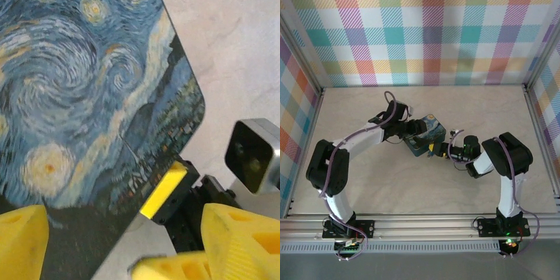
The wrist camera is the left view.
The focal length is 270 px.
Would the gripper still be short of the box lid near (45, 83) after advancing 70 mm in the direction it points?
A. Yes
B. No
B

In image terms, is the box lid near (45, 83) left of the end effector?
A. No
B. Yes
B

